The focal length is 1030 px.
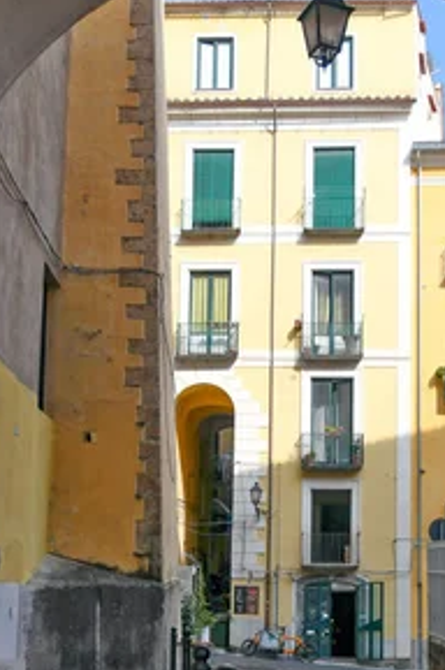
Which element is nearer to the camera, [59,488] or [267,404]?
[59,488]

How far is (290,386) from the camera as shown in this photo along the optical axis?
1076 inches

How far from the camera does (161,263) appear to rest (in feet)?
40.3

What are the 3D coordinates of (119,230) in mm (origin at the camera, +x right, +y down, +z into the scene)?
(-1185, -1184, 12253)

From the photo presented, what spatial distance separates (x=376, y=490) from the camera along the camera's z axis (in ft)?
86.5

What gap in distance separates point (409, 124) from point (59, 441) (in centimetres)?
1973

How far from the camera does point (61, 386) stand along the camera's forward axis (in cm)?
1165

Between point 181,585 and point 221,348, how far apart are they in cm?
1450

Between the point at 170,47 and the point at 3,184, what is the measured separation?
21.7 metres

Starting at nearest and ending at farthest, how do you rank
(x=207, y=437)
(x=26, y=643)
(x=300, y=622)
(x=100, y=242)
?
(x=26, y=643)
(x=100, y=242)
(x=300, y=622)
(x=207, y=437)

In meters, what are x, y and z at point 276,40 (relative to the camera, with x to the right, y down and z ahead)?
(1.54, -8.02, 29.53)

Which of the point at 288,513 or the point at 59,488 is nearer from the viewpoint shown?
the point at 59,488

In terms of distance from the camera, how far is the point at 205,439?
32.8 m

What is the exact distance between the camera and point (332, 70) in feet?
96.7

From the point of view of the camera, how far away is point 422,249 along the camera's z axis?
27856 mm

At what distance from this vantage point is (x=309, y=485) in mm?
26596

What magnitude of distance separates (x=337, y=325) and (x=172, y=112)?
7.37m

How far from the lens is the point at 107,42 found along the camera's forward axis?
1300 centimetres

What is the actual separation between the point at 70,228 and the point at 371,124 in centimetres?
1805

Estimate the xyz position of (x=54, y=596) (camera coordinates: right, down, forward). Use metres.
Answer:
(-1.69, 2.62, 10.18)

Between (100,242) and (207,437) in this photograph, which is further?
(207,437)

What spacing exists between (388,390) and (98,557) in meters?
16.9

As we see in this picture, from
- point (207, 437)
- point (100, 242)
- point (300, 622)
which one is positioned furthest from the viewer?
point (207, 437)
